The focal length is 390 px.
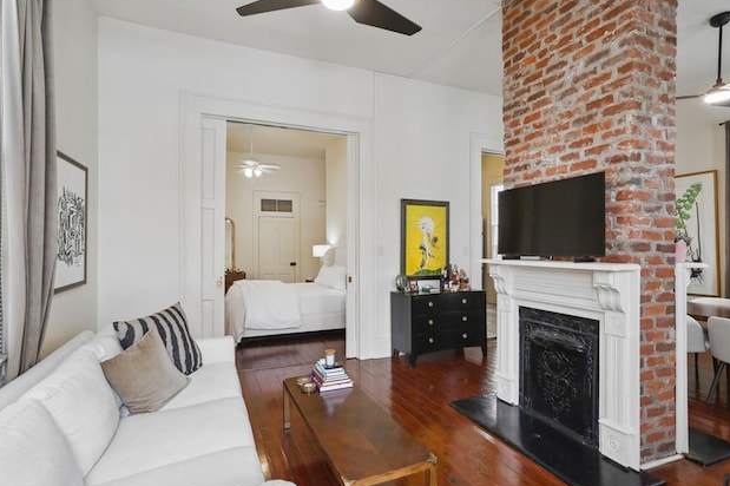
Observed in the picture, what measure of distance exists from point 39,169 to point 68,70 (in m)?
1.32

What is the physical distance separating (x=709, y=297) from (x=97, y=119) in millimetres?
7218

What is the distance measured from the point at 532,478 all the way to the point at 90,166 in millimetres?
3930

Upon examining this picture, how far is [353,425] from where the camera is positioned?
200 centimetres

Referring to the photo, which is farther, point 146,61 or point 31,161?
point 146,61

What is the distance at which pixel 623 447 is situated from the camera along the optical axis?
7.39ft

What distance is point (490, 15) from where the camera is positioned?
346cm

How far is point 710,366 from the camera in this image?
4.05 m

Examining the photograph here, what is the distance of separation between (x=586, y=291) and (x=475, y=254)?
105 inches

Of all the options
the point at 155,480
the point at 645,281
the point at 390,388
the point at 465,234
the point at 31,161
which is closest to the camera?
the point at 155,480

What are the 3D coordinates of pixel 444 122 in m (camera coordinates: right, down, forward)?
(1.01, -1.55, 4.97)

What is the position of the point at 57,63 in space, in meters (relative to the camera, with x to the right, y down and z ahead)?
(-2.00, -1.17, 2.52)

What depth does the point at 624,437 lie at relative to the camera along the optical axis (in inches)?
88.4

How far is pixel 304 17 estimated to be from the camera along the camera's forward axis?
345 centimetres

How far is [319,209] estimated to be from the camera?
9.06 m

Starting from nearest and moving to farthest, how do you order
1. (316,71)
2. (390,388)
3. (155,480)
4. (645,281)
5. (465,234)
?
(155,480) → (645,281) → (390,388) → (316,71) → (465,234)

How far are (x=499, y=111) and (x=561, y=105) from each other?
2704 mm

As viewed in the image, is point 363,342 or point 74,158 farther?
point 363,342

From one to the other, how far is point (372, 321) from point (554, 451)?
2445 mm

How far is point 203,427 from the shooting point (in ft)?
6.20

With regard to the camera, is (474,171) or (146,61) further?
(474,171)

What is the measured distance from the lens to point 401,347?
441cm

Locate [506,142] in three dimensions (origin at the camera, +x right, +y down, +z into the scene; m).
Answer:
(1.21, -0.86, 3.30)
